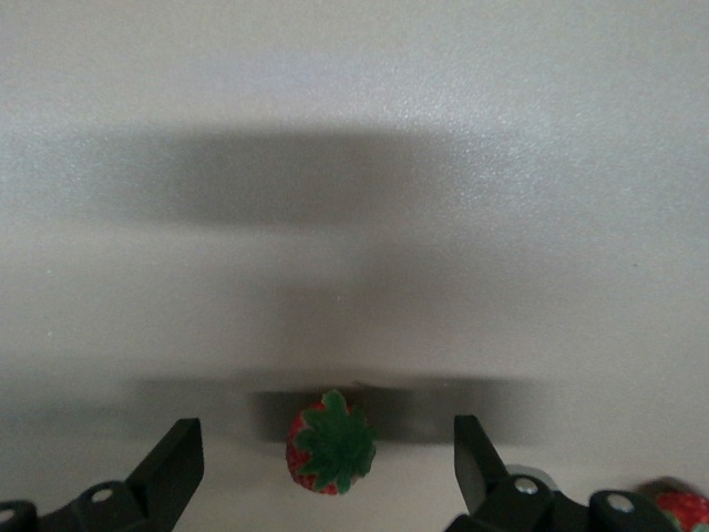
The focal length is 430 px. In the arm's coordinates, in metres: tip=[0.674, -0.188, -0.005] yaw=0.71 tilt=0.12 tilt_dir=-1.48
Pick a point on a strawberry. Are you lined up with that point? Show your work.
Strawberry: pixel (330, 451)
Going straight down, the gripper lands at: (329, 423)
Gap right in the image ≈ 0.003 m
Gap up in the image ≈ 0.000 m
Image right, in the arm's axes = (cos(yaw), sin(yaw)) = (cos(0.71), sin(0.71)) = (0.758, 0.652)
Image up, in the arm's axes = (-sin(yaw), cos(yaw)) = (-0.652, 0.758)
Move = gap right · image right + gap up · image up = 0.003 · (0.758, 0.652) + 0.000 · (-0.652, 0.758) = (0.002, 0.002) m
Goal = tip + move = (0.674, -0.188) + (0.002, 0.002) = (0.676, -0.186) m
Length of the move = √(0.002² + 0.002²) = 0.003 m
Lined up (within 0.02 m)? 0.003 < 0.02, so yes
